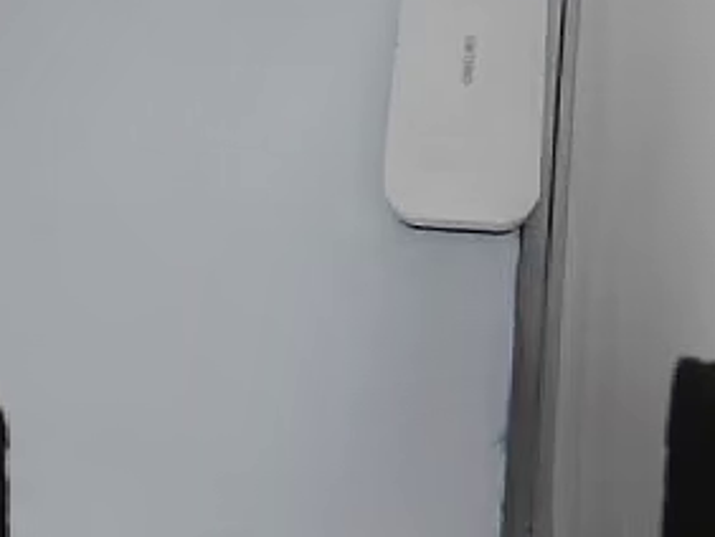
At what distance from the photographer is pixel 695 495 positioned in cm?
11.2

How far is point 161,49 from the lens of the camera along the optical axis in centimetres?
54.4

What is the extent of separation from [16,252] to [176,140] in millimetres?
81

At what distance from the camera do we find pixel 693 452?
113 mm

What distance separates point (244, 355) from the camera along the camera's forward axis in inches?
19.61

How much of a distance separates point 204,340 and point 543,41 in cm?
19.1

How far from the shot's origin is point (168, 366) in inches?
19.61

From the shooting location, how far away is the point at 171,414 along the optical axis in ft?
1.61

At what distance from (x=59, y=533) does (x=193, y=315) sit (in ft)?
0.32

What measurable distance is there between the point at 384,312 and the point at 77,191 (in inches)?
5.56

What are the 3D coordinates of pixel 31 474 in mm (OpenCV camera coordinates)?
(-126, 80, 487)

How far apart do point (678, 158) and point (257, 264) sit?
180 mm

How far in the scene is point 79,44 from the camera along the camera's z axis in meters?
0.55

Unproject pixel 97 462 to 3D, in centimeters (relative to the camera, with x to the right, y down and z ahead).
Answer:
(-10.1, 7.5, 48.7)

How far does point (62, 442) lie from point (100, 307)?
2.18 inches

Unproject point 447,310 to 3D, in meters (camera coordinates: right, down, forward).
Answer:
(0.036, 0.017, 0.497)

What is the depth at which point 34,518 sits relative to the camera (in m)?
0.48

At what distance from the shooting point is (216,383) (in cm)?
49.5
